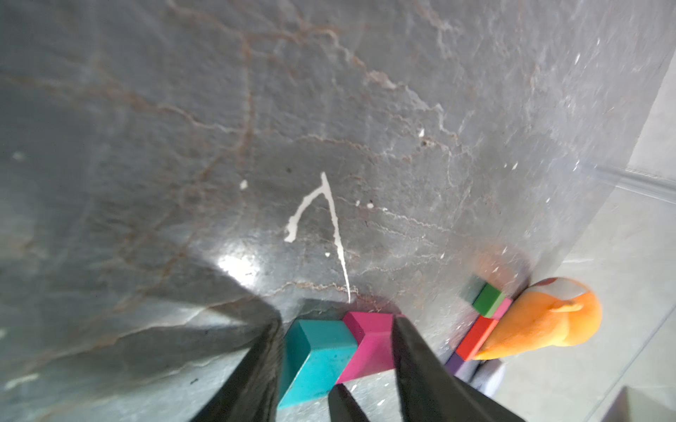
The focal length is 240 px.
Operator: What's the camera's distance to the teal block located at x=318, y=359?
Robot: 4in
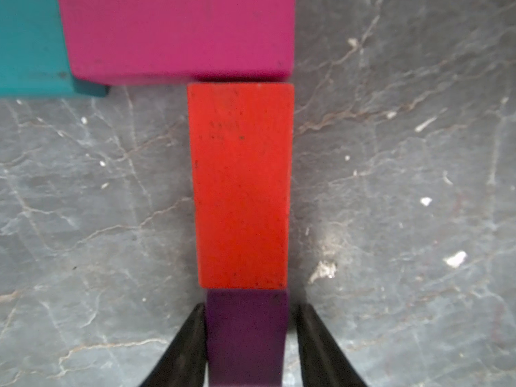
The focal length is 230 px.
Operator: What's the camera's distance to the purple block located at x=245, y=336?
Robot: 3in
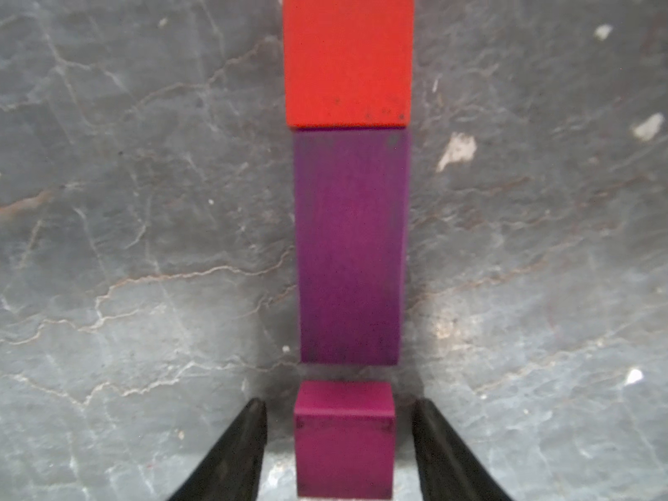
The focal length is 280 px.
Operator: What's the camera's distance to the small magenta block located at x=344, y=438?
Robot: 3in
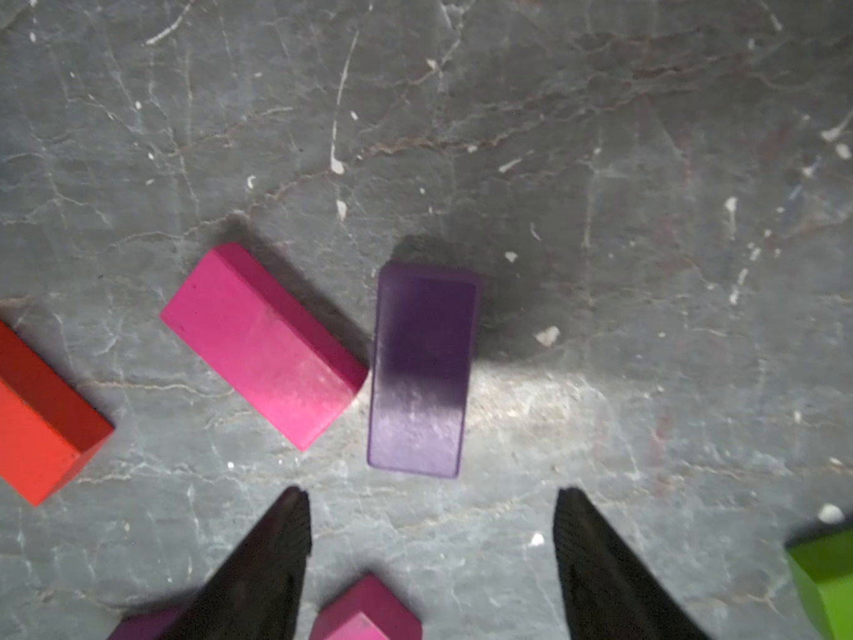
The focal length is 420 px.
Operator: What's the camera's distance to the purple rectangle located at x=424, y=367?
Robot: 5in
